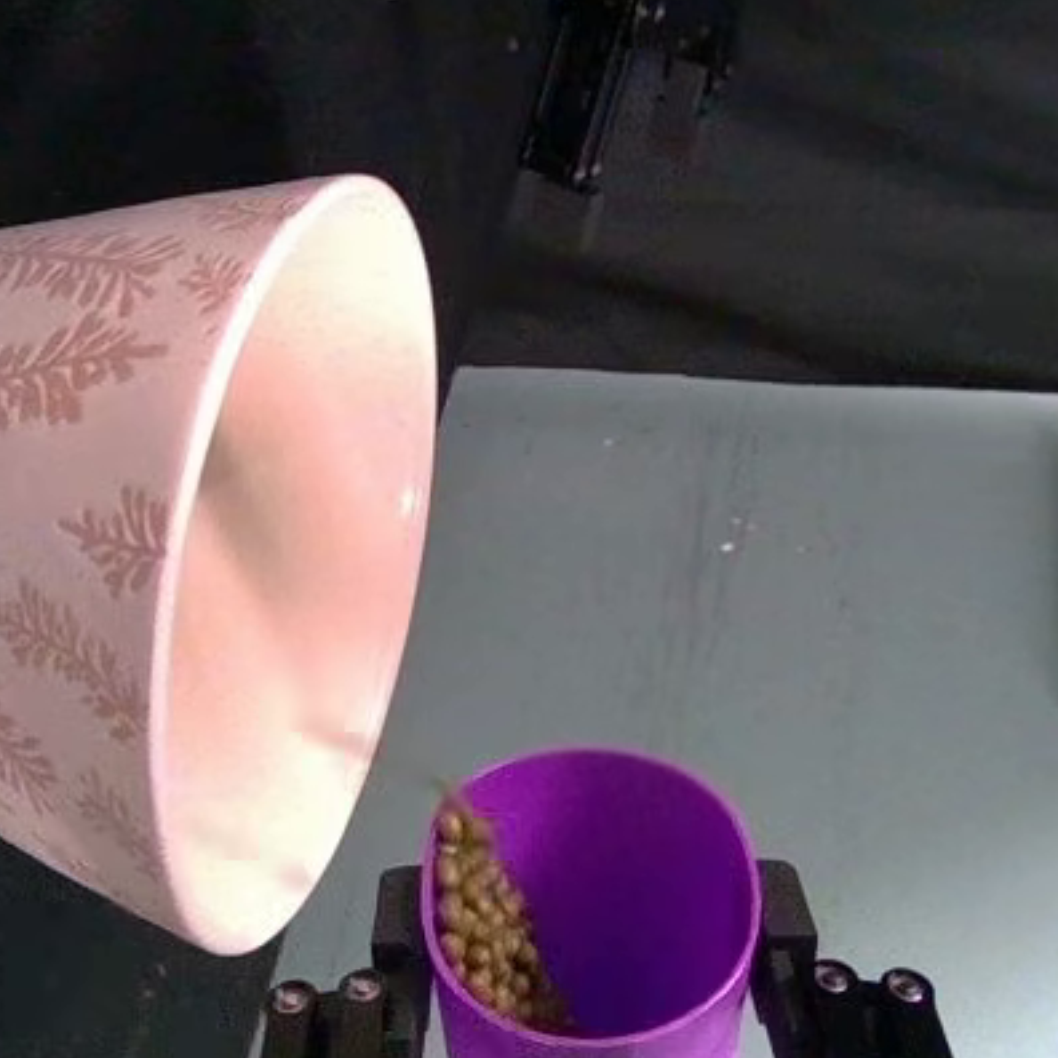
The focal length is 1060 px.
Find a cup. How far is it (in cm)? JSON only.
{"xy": [97, 466], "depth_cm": 13.1}
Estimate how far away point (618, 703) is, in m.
0.801
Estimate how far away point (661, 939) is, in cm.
17.0
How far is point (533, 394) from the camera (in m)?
0.954
